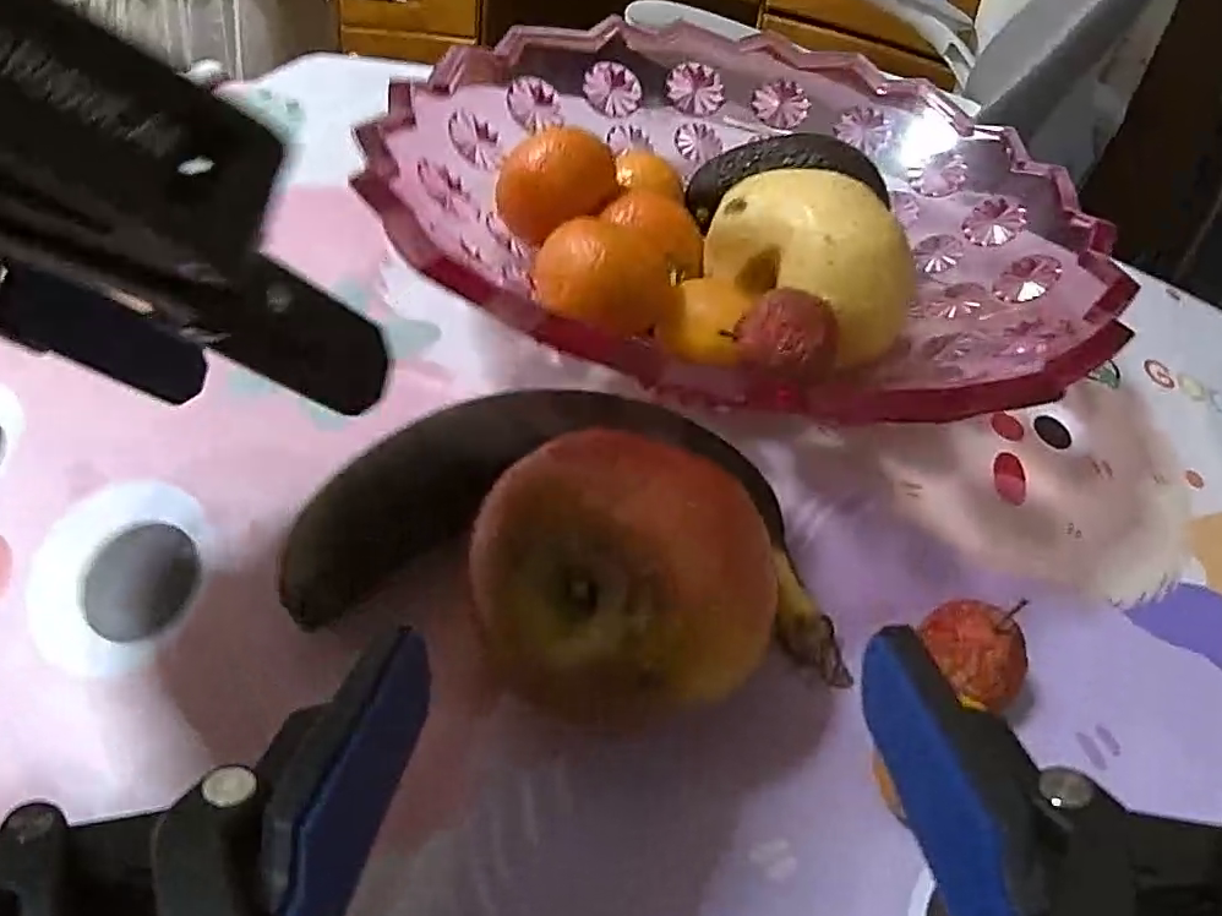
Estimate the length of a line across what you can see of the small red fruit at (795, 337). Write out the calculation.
Actual size ≈ 2.6 cm
Opposite edges: (746, 315), (835, 355)
Apparent size = √((835 - 746)² + (355 - 315)²) = 98 px
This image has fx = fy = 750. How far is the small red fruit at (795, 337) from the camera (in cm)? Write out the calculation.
Depth = focal length × actual size / apparent size = 750 × 2.6 / 98 = 19.9 cm
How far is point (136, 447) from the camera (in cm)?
20.8
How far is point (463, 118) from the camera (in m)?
0.271
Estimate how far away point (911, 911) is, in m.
0.143
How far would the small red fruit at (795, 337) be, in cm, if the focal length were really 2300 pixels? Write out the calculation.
Depth = focal length × actual size / apparent size = 2300 × 2.6 / 98 = 61.0 cm
